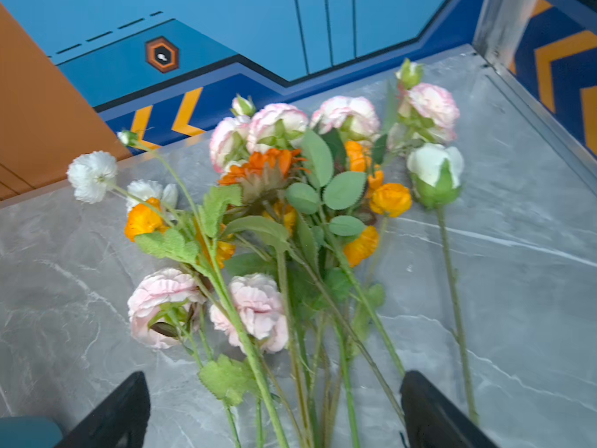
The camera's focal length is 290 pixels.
**depth from camera for pixel (x=542, y=288)
(A) 27.0 cm
(B) 12.3 cm**
A

**How far into the scene is pixel (x=269, y=36), counting from the camera?
(A) 39.3 cm
(B) 12.6 cm
(C) 22.3 cm
(D) 69.3 cm**
A

**Find the distance between pixel (x=272, y=144) and the camera.
(A) 33.0 cm
(B) 21.4 cm**
A

**Depth comparison between pixel (x=247, y=368) and pixel (x=300, y=64): which is farther?
(A) pixel (x=300, y=64)
(B) pixel (x=247, y=368)**
A

**Could you work out the distance between pixel (x=300, y=64) and pixel (x=272, y=144)?
(A) 40.2 cm
(B) 17.4 cm
(C) 26.4 cm**
B

**In this picture, how far from the camera is pixel (x=563, y=10)?
(A) 18.8 cm
(B) 9.9 cm
(C) 36.0 cm**
C

